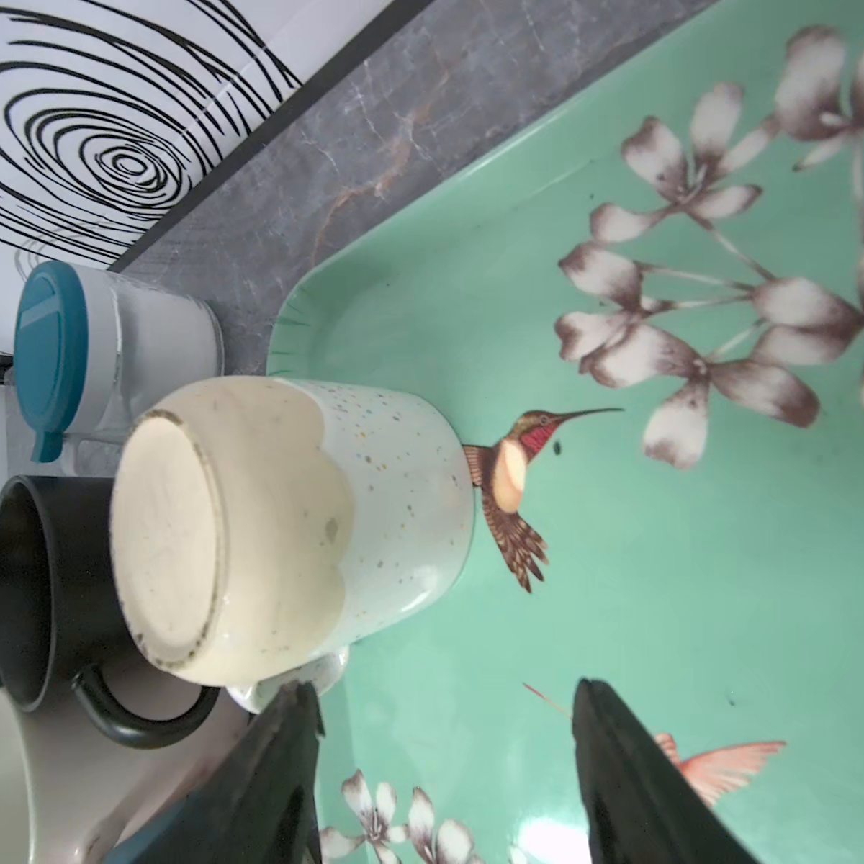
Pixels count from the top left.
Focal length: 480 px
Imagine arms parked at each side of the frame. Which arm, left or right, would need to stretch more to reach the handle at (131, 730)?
Right.

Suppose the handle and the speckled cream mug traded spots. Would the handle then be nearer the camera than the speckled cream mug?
Yes.

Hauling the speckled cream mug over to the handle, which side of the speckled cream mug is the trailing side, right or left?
Right.

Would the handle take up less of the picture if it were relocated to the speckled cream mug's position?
No.

